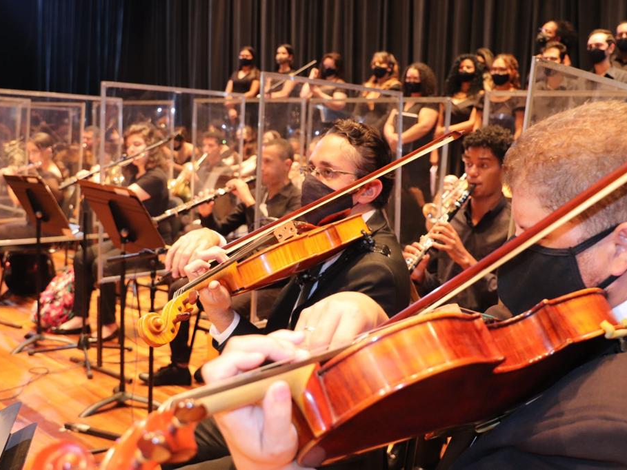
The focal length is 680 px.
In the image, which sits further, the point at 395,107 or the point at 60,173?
the point at 60,173

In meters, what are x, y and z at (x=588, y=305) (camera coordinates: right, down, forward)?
(0.43, 0.11, 1.08)

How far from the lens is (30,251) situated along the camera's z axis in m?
5.39

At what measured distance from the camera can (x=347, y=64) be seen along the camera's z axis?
29.7 ft

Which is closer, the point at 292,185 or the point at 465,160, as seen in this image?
the point at 465,160

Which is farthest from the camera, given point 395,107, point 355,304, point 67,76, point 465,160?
point 67,76

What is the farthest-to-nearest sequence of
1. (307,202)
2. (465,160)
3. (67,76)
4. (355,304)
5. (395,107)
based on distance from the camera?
(67,76), (395,107), (465,160), (307,202), (355,304)

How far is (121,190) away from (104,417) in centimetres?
121

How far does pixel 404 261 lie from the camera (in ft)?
6.91

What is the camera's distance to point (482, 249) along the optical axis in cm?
332

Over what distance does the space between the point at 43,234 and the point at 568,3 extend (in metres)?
5.63

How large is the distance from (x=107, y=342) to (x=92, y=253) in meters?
0.68

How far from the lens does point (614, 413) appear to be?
0.94m

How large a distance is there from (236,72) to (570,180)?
7781 millimetres

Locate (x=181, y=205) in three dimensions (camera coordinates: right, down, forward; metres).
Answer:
(-0.95, -0.21, 4.88)

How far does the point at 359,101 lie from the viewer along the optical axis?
425 cm

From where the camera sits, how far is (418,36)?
8.20 meters

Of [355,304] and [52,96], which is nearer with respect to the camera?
[355,304]

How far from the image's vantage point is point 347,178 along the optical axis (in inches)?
90.2

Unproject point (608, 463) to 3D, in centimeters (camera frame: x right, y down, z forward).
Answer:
(41, 32, 94)

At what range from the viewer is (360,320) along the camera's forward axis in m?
1.30

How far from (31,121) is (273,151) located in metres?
3.01

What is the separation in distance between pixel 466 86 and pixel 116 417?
3788mm
